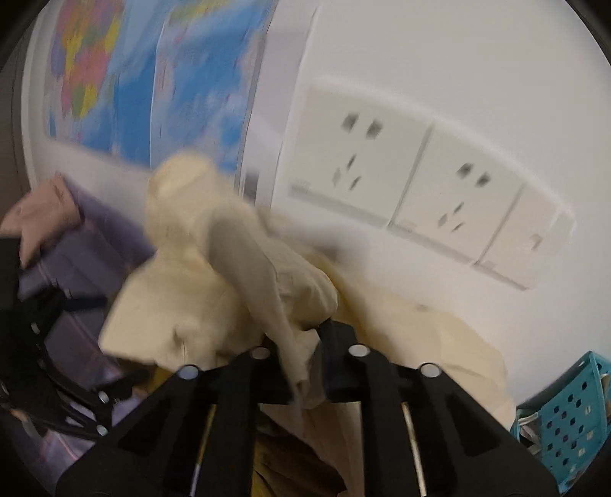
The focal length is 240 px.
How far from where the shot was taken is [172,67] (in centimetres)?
15.0
